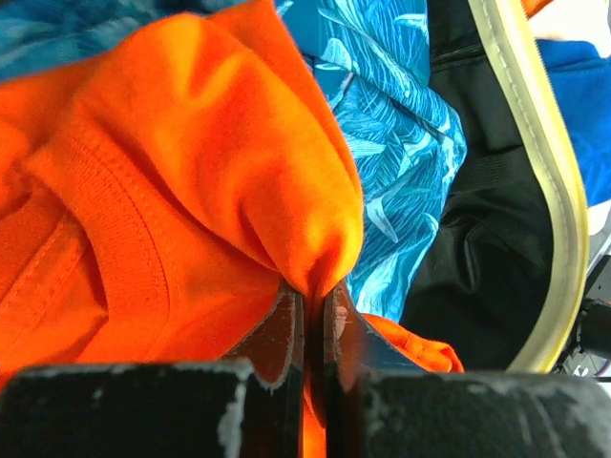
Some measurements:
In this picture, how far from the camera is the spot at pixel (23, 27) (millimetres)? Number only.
184

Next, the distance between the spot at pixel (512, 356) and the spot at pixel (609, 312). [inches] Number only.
10.7

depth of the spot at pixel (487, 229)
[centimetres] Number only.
32.5

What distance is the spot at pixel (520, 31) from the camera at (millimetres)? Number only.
220

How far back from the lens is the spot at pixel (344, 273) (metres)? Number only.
0.122

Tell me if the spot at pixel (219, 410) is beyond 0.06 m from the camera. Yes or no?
no

